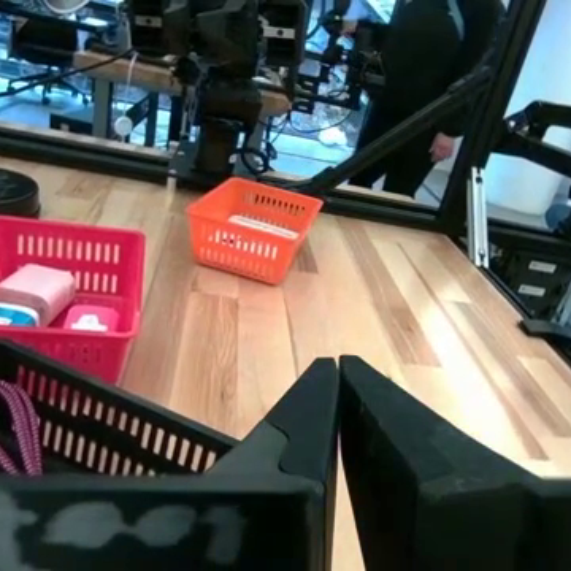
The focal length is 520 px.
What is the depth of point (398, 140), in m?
0.758
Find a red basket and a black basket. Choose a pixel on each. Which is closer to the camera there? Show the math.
Red basket: at (237, 248), depth ~ 50.7 cm
Black basket: at (113, 435), depth ~ 25.6 cm
Compare the depths: 25.6 < 50.7
Answer: black basket
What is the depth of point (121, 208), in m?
0.610
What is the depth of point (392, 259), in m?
0.659
